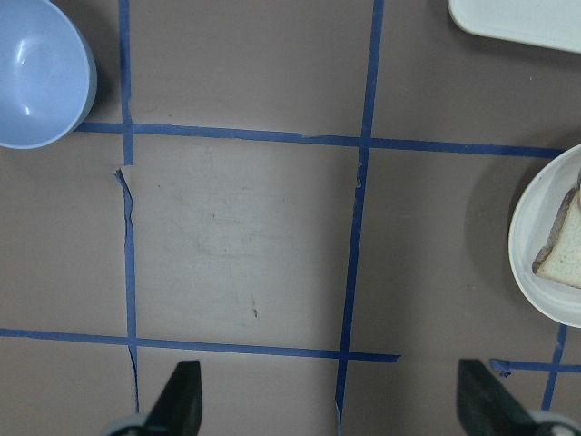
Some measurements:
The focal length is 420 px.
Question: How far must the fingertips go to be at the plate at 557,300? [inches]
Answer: 15.4 inches

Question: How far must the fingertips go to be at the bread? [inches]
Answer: 14.4 inches

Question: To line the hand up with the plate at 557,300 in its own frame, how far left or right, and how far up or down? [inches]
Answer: right: 10.5 inches and down: 2.4 inches

